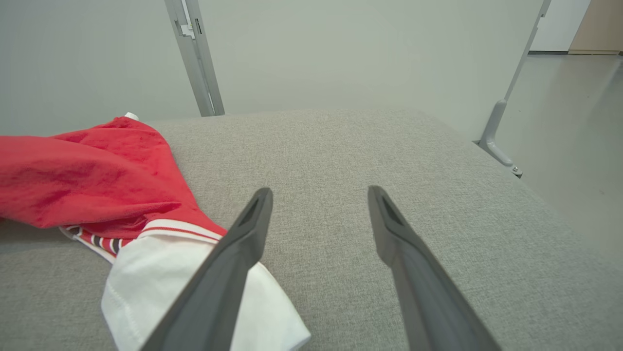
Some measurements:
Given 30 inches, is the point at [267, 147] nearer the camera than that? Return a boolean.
True
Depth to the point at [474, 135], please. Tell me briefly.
Estimated at 36.6 inches.
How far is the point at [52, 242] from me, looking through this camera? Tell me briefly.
Depth: 8.1 inches.
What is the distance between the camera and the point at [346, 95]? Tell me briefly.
The camera is 29.5 inches from the point at [346, 95].
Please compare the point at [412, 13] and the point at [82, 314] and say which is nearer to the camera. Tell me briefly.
The point at [82, 314] is closer.
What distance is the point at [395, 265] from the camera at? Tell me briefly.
3.1 inches from the camera.
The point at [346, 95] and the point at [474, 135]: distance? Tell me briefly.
It comes to 22.5 inches.
